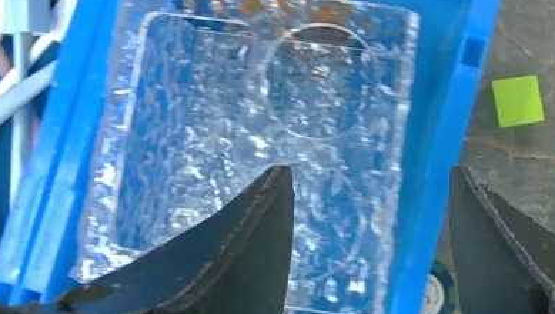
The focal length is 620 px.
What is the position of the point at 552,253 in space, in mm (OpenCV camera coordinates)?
(40, 14, 86)

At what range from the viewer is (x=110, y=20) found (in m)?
0.253

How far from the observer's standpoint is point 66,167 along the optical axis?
253 millimetres

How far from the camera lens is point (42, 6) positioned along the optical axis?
33.9cm

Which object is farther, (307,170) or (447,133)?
(307,170)

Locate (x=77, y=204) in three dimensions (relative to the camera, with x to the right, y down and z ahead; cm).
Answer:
(-7.5, 1.8, 25.5)

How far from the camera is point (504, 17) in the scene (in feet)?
1.097

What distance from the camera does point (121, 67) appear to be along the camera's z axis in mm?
209

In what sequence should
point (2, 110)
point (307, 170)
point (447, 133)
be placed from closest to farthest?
1. point (447, 133)
2. point (307, 170)
3. point (2, 110)

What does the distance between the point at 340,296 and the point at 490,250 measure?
0.113m

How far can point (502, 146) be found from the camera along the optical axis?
1.090 ft

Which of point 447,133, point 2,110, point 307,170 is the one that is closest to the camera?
point 447,133

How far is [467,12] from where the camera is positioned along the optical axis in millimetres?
234

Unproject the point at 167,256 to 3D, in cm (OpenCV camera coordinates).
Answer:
(-1.5, 1.4, 9.5)

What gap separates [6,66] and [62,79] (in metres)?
0.124

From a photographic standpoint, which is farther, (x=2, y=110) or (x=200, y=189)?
(x=2, y=110)

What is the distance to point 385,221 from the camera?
19.9 cm

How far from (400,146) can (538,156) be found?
0.166 meters

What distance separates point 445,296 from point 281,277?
23.7cm

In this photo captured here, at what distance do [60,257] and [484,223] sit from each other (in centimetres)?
19.4

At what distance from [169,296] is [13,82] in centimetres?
30.8

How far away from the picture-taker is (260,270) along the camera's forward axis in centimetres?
10.2
